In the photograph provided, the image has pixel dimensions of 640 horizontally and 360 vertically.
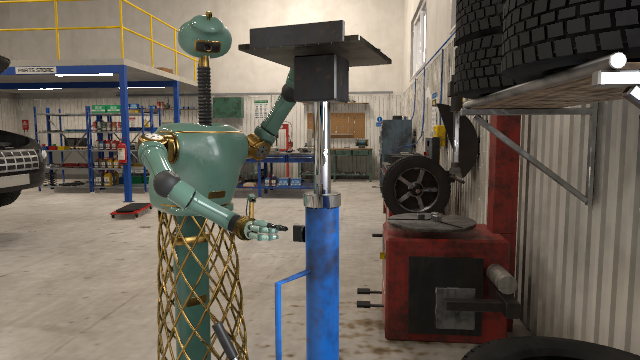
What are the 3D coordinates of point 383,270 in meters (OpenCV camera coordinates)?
(0.414, 0.590, 2.960)

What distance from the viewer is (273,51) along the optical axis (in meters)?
0.95

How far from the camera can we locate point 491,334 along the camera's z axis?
262.6 centimetres

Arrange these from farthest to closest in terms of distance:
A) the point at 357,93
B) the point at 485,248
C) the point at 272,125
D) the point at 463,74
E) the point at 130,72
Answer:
the point at 357,93, the point at 130,72, the point at 485,248, the point at 463,74, the point at 272,125

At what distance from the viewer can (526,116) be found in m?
2.89

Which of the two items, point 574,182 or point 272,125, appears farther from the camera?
point 574,182

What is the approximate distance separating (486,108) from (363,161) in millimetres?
10605

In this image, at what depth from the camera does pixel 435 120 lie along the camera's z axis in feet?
21.11

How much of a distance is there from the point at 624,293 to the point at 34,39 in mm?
15521

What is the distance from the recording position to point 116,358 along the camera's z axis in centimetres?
249.2

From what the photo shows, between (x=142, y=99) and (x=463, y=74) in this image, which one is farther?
(x=142, y=99)

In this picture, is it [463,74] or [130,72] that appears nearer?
[463,74]

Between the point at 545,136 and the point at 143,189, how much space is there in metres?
9.49

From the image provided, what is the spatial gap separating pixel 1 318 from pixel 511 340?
322.1cm

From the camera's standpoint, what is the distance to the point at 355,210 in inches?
291.73

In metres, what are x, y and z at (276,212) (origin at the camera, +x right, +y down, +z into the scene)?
(-0.694, 0.518, 7.236)

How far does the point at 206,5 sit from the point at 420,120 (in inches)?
301.06

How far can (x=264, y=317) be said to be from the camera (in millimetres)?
3049

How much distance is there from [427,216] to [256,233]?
2077 mm

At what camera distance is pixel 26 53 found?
43.486 feet

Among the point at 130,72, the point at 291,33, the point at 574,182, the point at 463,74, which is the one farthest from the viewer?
the point at 130,72

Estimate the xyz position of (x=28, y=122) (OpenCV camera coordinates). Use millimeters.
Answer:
(-8625, -1701, 13426)

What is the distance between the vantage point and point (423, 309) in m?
2.63
